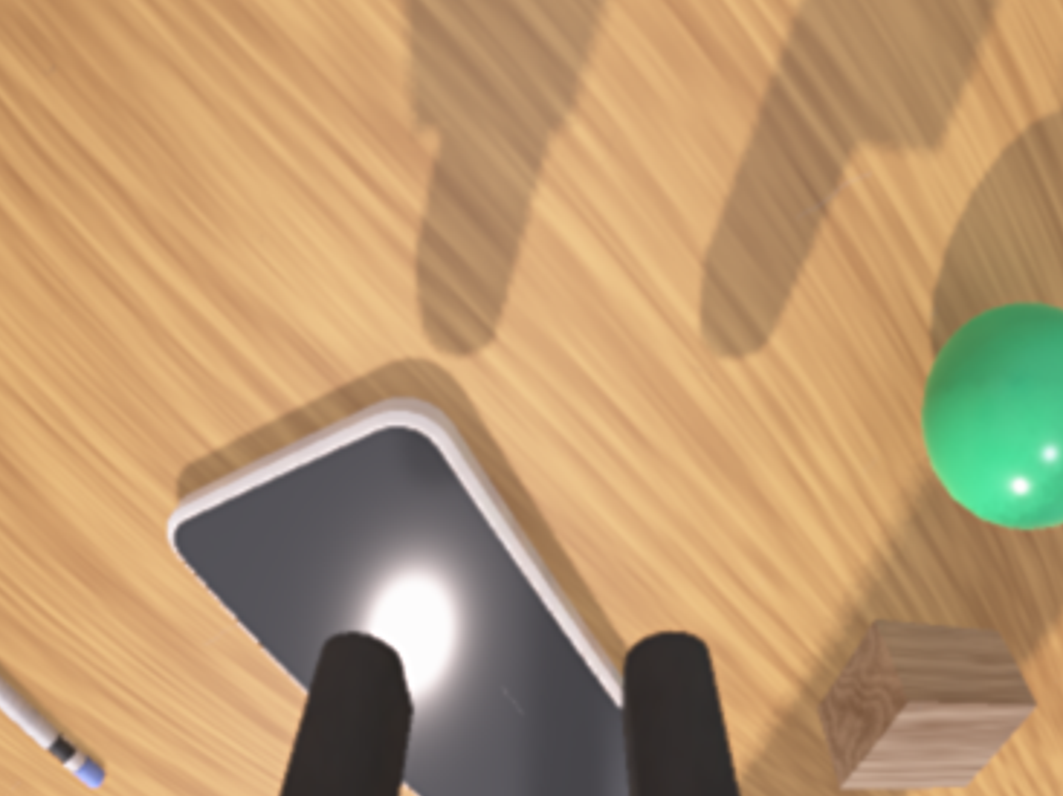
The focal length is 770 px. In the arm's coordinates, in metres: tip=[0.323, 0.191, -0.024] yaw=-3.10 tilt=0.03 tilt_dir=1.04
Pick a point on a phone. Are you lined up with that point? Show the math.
Phone: pixel (444, 597)
Spot straight below the gripper: (525, 519)
Offset right in the picture ≈ -0.017 m
Offset up in the picture ≈ -0.014 m
Picture right, in the arm's axes = (cos(yaw), sin(yaw)) = (cos(-3.10), sin(-3.10)) = (-0.999, -0.042)
Picture up, in the arm's axes = (-sin(yaw), cos(yaw)) = (0.042, -0.999)
Move = offset right × picture right + offset up × picture up = -0.017 × (-0.999, -0.042) + (-0.014) × (0.042, -0.999) = (0.016, 0.015) m
Goal = tip + move = (0.323, 0.191) + (0.016, 0.015) = (0.339, 0.206) m
Length of the move = √(0.016² + 0.015²) = 0.022 m
Lined up (within 0.02 m)? 0.022 ≥ 0.02, so no
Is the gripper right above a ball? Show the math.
Ball: pixel (1026, 415)
Spot straight below the gripper: (525, 519)
Offset right in the picture ≈ 0.078 m
Offset up in the picture ≈ 0.043 m
Picture right, in the arm's axes = (cos(yaw), sin(yaw)) = (cos(-3.10), sin(-3.10)) = (-0.999, -0.042)
Picture up, in the arm's axes = (-sin(yaw), cos(yaw)) = (0.042, -0.999)
Move = offset right × picture right + offset up × picture up = 0.078 × (-0.999, -0.042) + 0.043 × (0.042, -0.999) = (-0.076, -0.046) m
Goal = tip + move = (0.323, 0.191) + (-0.076, -0.046) = (0.247, 0.145) m
Length of the move = √((-0.076)² + (-0.046)²) = 0.089 m
Lined up (within 0.02 m)? 0.089 ≥ 0.02, so no
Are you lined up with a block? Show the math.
Block: pixel (922, 707)
Spot straight below the gripper: (525, 519)
Offset right in the picture ≈ 0.087 m
Offset up in the picture ≈ -0.036 m
Picture right, in the arm's axes = (cos(yaw), sin(yaw)) = (cos(-3.10), sin(-3.10)) = (-0.999, -0.042)
Picture up, in the arm's axes = (-sin(yaw), cos(yaw)) = (0.042, -0.999)
Move = offset right × picture right + offset up × picture up = 0.087 × (-0.999, -0.042) + (-0.036) × (0.042, -0.999) = (-0.088, 0.032) m
Goal = tip + move = (0.323, 0.191) + (-0.088, 0.032) = (0.235, 0.223) m
Length of the move = √((-0.088)² + 0.032²) = 0.094 m
Lined up (within 0.02 m)? 0.094 ≥ 0.02, so no
